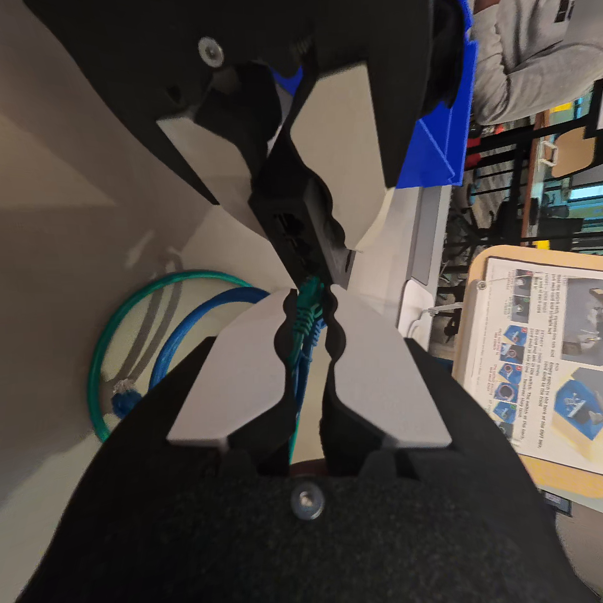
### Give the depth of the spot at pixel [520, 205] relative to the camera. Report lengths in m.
2.178 m.

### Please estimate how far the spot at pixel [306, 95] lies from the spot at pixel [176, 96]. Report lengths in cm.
4.1 cm.

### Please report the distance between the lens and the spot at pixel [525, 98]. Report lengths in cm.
90.6 cm.

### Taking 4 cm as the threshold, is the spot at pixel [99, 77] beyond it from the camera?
Yes.

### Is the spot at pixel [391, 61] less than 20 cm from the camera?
Yes.

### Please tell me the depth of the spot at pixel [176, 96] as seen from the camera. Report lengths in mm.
87 mm.

